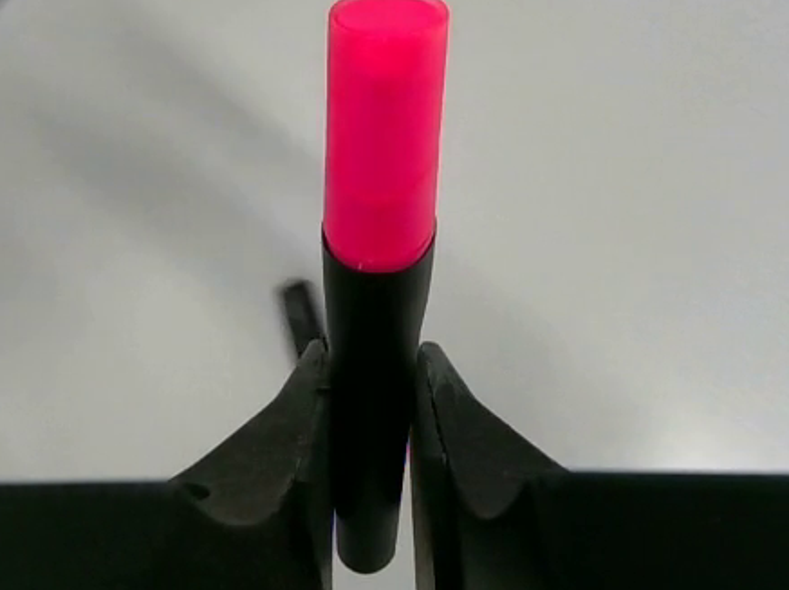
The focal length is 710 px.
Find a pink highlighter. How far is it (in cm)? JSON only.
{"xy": [387, 35], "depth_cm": 8.5}
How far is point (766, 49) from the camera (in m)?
0.445
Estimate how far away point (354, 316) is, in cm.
10.6
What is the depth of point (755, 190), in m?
0.424
